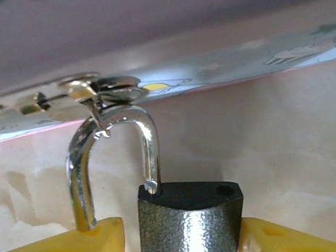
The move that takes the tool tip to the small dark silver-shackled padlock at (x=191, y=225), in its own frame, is 0.3 centimeters right, 1.0 centimeters up and 0.8 centimeters back.
